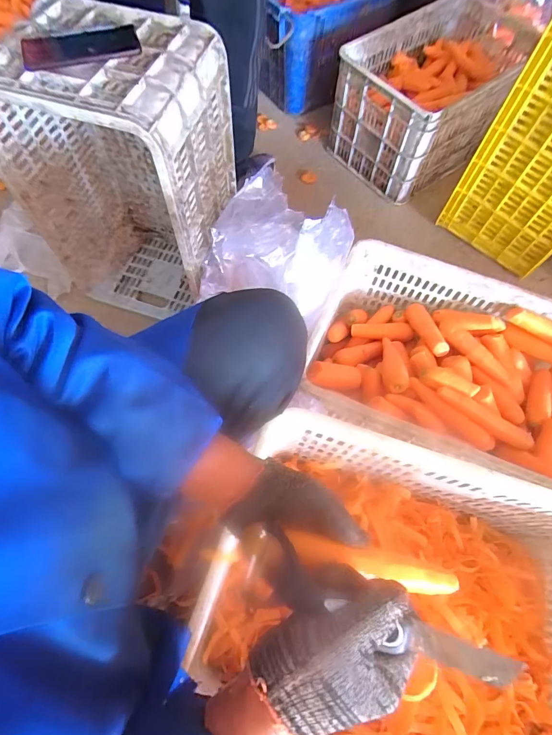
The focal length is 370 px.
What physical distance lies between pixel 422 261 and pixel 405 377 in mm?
238

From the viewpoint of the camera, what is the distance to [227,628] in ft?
1.785

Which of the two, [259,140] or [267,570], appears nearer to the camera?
[267,570]

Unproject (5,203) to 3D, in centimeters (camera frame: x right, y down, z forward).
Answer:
(-79.8, -47.7, 112.3)

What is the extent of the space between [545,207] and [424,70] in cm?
58.5

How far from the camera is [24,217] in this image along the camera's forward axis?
44.06 inches

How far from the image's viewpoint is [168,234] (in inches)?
42.84

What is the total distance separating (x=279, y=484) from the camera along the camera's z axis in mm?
321

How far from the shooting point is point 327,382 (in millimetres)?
714

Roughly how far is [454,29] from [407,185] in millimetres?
525

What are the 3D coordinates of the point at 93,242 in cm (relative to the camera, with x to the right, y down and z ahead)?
(-45.3, -30.7, 94.3)

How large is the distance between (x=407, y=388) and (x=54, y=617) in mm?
632

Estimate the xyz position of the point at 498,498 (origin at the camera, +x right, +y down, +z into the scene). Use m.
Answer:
(0.343, 0.204, 0.568)

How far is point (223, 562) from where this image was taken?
17.90 inches

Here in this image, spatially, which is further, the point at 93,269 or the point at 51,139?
the point at 93,269

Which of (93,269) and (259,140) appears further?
(259,140)

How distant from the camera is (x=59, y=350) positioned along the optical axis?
0.313 m

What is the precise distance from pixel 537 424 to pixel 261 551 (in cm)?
64.3

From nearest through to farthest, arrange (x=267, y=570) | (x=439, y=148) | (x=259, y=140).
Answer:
(x=267, y=570) < (x=439, y=148) < (x=259, y=140)

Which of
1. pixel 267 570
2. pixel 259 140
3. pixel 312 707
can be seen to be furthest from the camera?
pixel 259 140

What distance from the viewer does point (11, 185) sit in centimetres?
70.8

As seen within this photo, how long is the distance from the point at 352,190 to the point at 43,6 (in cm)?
86.1

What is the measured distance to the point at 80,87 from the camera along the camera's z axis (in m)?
0.559
